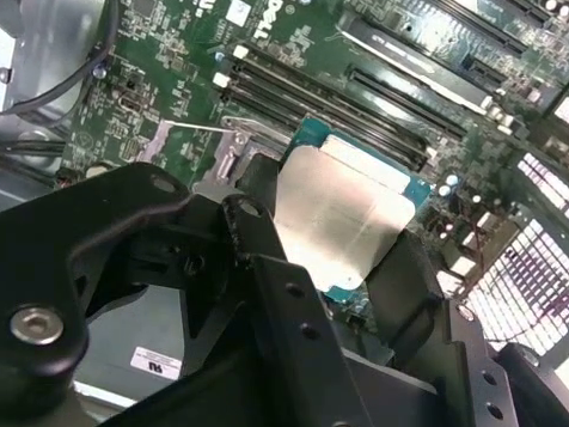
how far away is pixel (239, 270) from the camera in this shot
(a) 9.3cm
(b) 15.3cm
a

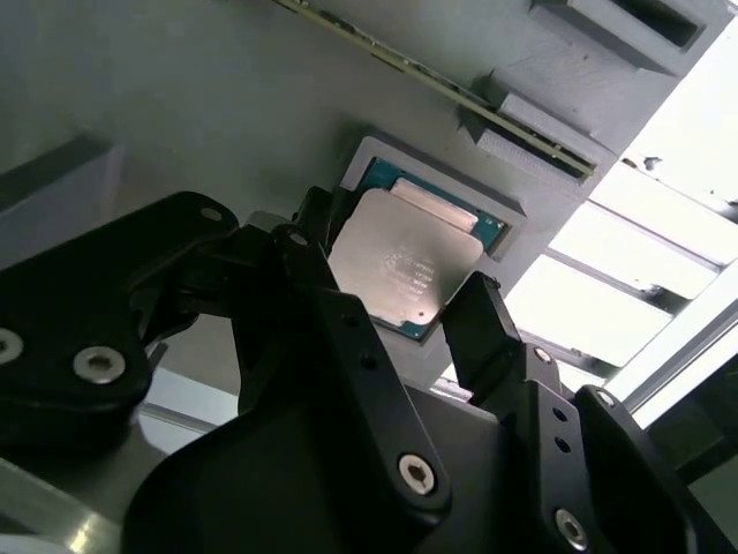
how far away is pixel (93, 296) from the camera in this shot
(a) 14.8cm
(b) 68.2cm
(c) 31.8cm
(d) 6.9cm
d

